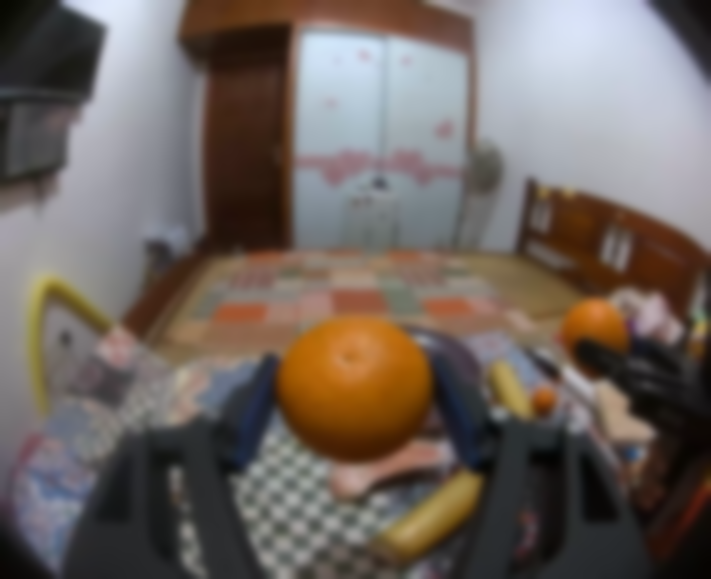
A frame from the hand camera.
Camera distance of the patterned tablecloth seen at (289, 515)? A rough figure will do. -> 0.17 metres
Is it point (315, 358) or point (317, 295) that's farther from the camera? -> Point (317, 295)
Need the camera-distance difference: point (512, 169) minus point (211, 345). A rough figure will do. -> 0.94 metres
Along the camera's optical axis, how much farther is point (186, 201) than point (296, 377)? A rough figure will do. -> 2.09 metres
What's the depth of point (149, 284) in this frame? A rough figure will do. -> 1.49 metres
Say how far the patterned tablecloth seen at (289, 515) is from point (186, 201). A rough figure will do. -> 2.74 metres
